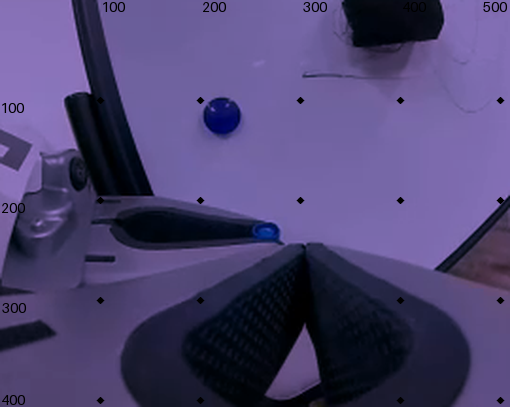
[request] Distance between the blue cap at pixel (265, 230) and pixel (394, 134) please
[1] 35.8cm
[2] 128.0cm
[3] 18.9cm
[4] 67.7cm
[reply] 3
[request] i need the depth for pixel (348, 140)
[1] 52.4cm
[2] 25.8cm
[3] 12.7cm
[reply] 2
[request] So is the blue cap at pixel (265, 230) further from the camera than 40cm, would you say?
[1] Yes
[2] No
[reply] 2
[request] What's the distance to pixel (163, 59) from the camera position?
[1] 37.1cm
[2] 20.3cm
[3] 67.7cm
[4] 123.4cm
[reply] 2
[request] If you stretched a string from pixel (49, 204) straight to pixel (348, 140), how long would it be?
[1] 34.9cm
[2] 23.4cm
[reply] 2
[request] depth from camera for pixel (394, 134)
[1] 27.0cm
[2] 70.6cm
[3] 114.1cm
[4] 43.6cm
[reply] 1
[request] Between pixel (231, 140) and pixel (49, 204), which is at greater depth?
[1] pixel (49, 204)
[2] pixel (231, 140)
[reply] 2
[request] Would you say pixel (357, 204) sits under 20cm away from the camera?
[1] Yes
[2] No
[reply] 2
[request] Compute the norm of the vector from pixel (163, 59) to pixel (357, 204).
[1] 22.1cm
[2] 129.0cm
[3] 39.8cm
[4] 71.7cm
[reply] 1
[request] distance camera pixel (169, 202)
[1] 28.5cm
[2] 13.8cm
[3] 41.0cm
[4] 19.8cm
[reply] 4
